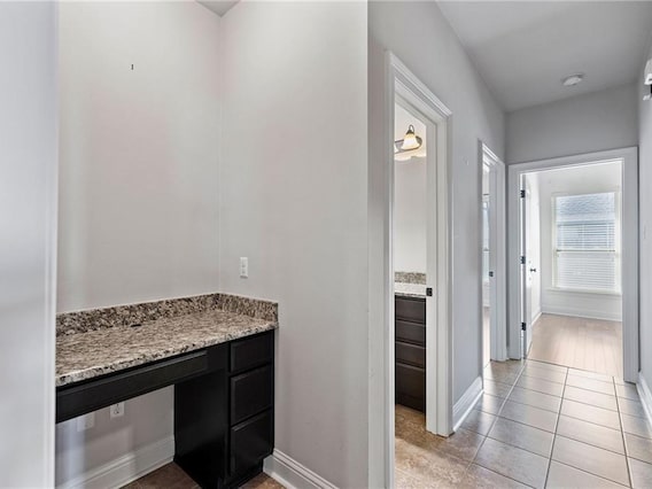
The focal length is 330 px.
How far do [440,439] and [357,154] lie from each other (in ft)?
6.25

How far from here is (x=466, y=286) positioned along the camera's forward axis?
2.59m

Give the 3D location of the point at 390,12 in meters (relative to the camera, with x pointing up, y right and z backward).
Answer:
(1.16, 0.32, -1.67)

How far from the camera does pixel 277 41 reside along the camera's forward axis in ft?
5.93

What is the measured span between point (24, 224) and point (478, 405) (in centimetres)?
305

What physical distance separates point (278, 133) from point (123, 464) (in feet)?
6.22

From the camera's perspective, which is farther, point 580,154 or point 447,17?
point 580,154

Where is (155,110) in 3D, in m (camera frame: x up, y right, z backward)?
(0.75, -0.96, -1.81)

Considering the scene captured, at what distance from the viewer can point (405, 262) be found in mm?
3352

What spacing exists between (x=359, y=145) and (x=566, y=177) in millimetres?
6213

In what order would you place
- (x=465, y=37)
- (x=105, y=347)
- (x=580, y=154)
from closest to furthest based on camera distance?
(x=105, y=347) → (x=465, y=37) → (x=580, y=154)

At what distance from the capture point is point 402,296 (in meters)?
2.56

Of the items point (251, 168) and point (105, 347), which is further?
point (251, 168)

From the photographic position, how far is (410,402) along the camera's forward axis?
256 cm

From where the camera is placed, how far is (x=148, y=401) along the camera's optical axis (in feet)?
5.80

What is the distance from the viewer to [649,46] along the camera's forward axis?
261 centimetres

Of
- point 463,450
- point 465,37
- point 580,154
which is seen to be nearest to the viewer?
point 463,450

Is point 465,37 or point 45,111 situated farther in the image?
point 465,37

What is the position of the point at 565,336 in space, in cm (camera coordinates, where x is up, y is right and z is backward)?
(-128, 331, -475)

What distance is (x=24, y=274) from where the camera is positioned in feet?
1.47

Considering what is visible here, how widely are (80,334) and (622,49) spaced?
164 inches

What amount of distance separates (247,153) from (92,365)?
1.32 m

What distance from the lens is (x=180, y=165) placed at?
1925 mm
